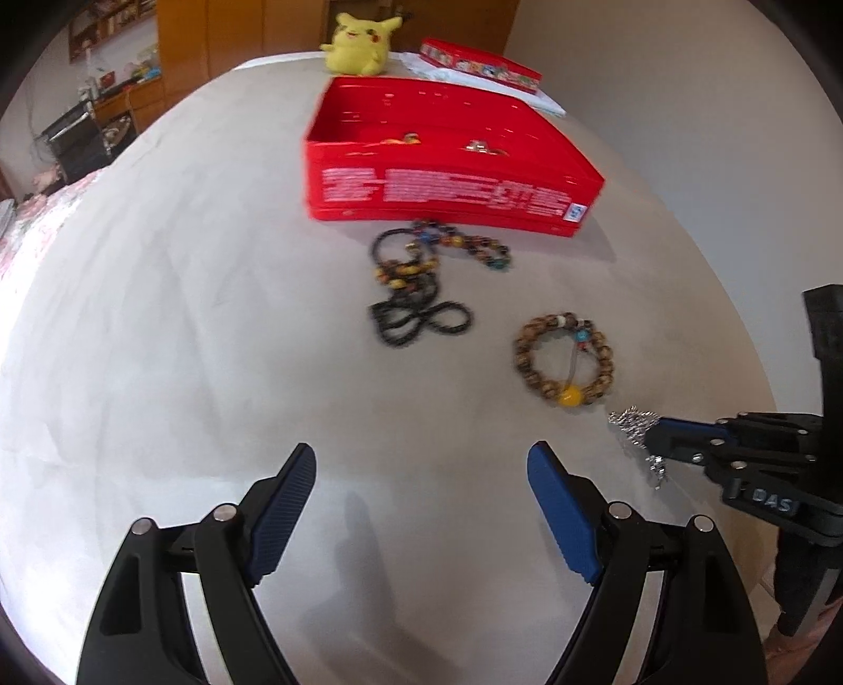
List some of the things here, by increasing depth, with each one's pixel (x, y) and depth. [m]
- red box: [377, 147], 0.178 m
- black cord necklace: [399, 319], 0.194 m
- brown bead bracelet: [588, 339], 0.207 m

